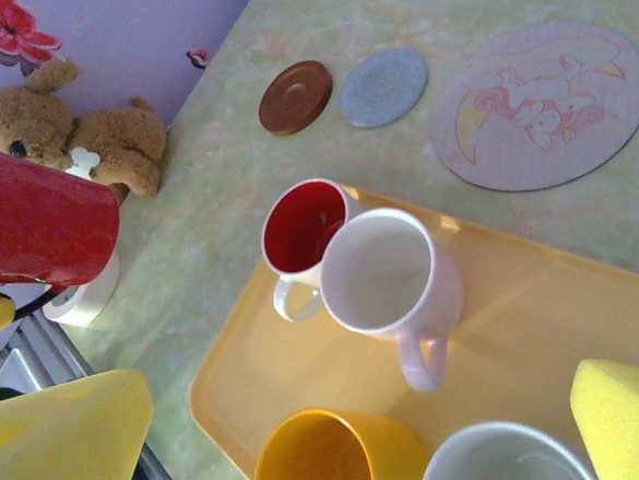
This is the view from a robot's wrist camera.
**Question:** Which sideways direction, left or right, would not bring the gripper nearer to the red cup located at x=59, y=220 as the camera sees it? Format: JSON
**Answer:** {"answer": "right"}

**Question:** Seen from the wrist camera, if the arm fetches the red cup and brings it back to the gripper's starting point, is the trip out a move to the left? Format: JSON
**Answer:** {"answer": "yes"}

